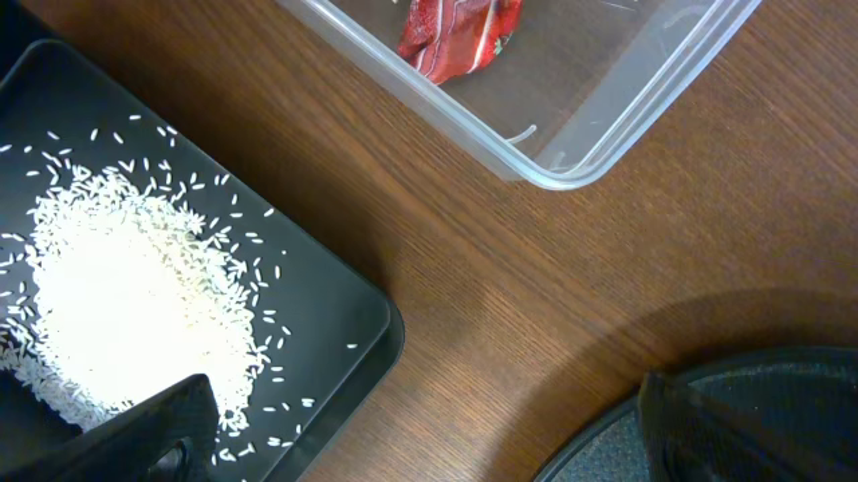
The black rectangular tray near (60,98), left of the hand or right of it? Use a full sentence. For alignment with the black rectangular tray near (60,98), the direction of travel is left.
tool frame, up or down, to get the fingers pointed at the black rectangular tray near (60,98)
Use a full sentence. In the gripper's own frame, the vertical direction toward the black rectangular tray near (60,98) is up.
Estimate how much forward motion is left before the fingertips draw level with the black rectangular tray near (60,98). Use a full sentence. Moving straight along its axis, the tool tip reaches the level of the black rectangular tray near (60,98) after 17.5 cm.
